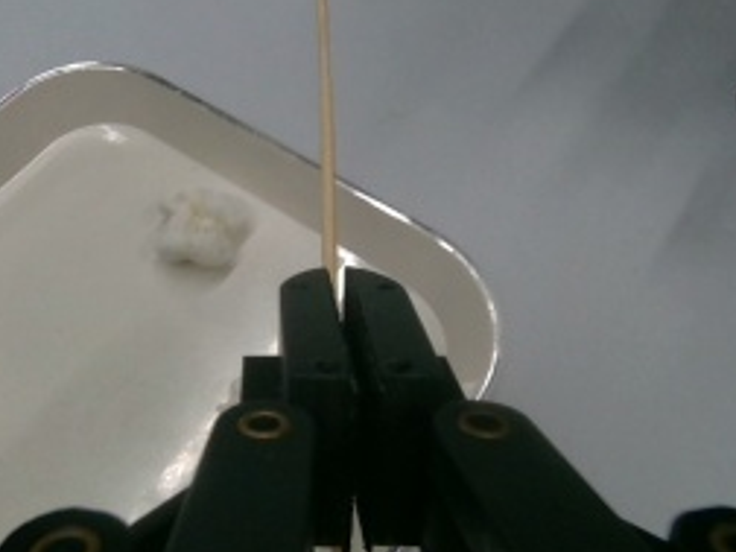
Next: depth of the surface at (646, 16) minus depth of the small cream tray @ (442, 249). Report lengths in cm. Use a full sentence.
Subtracting the depth of the small cream tray @ (442, 249) from that of the surface at (646, 16) gives 8.2 centimeters.
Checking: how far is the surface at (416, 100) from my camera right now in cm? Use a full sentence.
The depth of the surface at (416, 100) is 21.1 centimeters.
